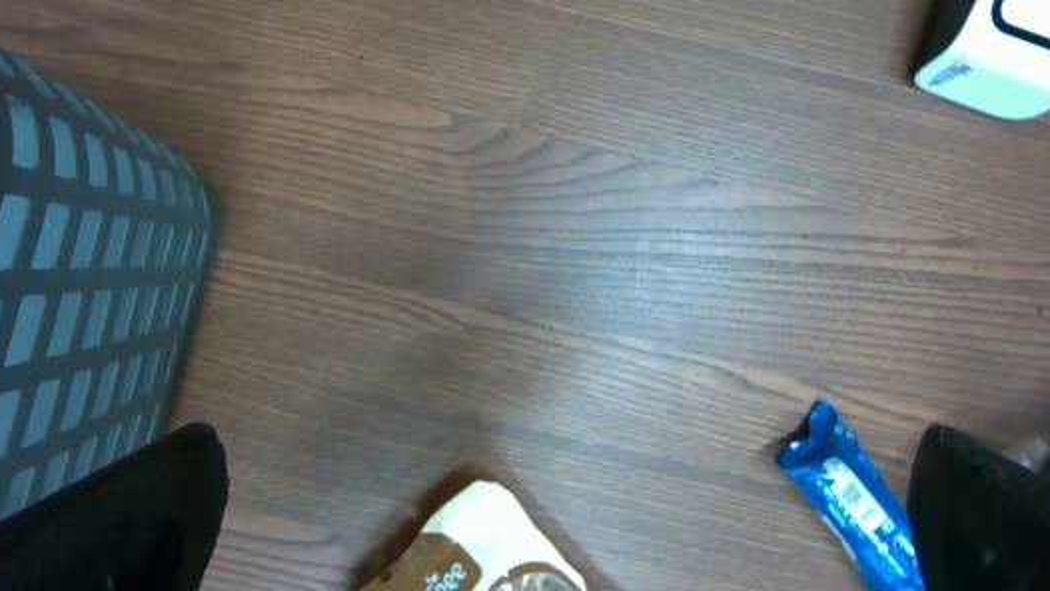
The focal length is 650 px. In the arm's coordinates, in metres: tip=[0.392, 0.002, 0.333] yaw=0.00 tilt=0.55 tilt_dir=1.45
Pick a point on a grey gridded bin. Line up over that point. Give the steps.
Grey gridded bin: pixel (64, 218)
Where the gripper would land: (519, 328)
Gap right in the picture: about -0.176 m
Gap up in the picture: about 0.051 m
Picture right, in the arm's axes = (cos(yaw), sin(yaw)) = (cos(0.00), sin(0.00)) = (1.000, 0.000)
Picture up, in the arm's axes = (-sin(yaw), cos(yaw)) = (0.000, 1.000)
Move = gap right * picture right + gap up * picture up = -0.176 * (1.000, 0.000) + 0.051 * (0.000, 1.000) = (-0.176, 0.051) m
Target = tip + move = (0.392, 0.002) + (-0.176, 0.051) = (0.216, 0.053) m
Length of the move = sqrt((-0.176)^2 + 0.051^2) = 0.183 m
Lined up already (within 0.02 m)? 0.183 >= 0.02, so no
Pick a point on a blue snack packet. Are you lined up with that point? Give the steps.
Blue snack packet: pixel (823, 460)
Where the gripper would land: (519, 328)
Gap right in the picture: about 0.199 m
Gap up in the picture: about -0.085 m
Picture right, in the arm's axes = (cos(yaw), sin(yaw)) = (cos(0.00), sin(0.00)) = (1.000, 0.000)
Picture up, in the arm's axes = (-sin(yaw), cos(yaw)) = (0.000, 1.000)
Move = gap right * picture right + gap up * picture up = 0.199 * (1.000, 0.000) + (-0.085) * (0.000, 1.000) = (0.199, -0.085) m
Target = tip + move = (0.392, 0.002) + (0.199, -0.085) = (0.591, -0.083) m
Length of the move = sqrt(0.199^2 + (-0.085)^2) = 0.216 m
Lined up (within 0.02 m)? 0.216 >= 0.02, so no
